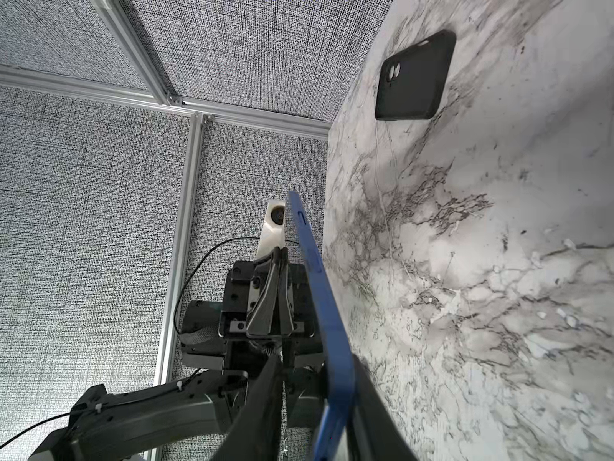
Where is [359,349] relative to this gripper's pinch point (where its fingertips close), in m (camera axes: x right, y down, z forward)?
(0.079, 0.121, 0.299)

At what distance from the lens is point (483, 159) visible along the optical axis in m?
0.186

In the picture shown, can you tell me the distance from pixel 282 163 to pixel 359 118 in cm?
36.3

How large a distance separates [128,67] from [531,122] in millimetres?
812

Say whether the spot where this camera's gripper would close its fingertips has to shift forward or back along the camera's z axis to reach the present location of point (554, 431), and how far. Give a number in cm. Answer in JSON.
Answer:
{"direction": "forward", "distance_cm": 3.5}

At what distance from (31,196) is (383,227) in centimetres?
88.3

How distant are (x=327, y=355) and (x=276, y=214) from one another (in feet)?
0.759

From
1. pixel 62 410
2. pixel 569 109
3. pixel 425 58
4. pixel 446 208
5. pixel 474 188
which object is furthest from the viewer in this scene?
pixel 62 410

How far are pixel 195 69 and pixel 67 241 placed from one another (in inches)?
20.80

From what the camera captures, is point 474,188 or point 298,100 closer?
point 474,188

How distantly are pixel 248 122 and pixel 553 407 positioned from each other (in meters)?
0.810

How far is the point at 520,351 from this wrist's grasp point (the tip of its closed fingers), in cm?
13.8

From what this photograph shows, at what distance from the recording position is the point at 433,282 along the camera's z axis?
23.2 centimetres

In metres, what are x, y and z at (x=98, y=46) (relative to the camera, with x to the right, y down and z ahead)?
(-0.464, -0.384, 0.573)

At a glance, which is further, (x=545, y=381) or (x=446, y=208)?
(x=446, y=208)

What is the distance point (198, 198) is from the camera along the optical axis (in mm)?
745

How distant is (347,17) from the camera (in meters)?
0.451

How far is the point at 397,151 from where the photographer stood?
320 mm

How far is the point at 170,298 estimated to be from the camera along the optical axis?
0.684m

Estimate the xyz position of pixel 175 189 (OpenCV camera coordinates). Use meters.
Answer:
(-0.369, -0.108, 0.735)

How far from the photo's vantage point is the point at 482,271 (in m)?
0.180

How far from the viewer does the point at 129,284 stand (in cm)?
69.5

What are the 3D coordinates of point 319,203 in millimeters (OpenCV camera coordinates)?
(41, -81, 799)

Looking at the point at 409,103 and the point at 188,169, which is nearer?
the point at 409,103

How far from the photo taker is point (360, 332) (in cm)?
39.5

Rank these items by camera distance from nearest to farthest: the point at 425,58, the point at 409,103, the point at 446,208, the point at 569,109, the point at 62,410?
the point at 569,109, the point at 446,208, the point at 425,58, the point at 409,103, the point at 62,410

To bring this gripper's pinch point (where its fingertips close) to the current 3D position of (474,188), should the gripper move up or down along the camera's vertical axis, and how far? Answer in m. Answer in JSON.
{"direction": "up", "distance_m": 0.077}
